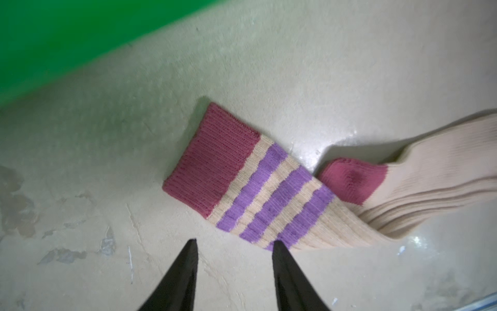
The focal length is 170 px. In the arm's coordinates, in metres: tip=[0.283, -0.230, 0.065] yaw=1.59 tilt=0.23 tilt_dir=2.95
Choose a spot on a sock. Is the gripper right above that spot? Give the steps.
Sock: at (235, 177)
Where the gripper would land: (238, 205)
Gap right in the image ≈ -0.002 m
Gap up in the image ≈ 0.023 m
Image right, in the arm's axes = (cos(yaw), sin(yaw)) = (cos(1.59), sin(1.59)) = (-0.019, 1.000)
Image up, in the arm's axes = (-sin(yaw), cos(yaw)) = (-1.000, -0.019)
Move = gap right × image right + gap up × image up = -0.002 × (-0.019, 1.000) + 0.023 × (-1.000, -0.019) = (-0.023, -0.002) m
New position = tip + move = (0.283, -0.230) + (-0.023, -0.002) = (0.260, -0.232) m
Length of the move = √((-0.023)² + (-0.002)²) = 0.023 m
Lined up (within 0.02 m)? 0.023 ≥ 0.02, so no
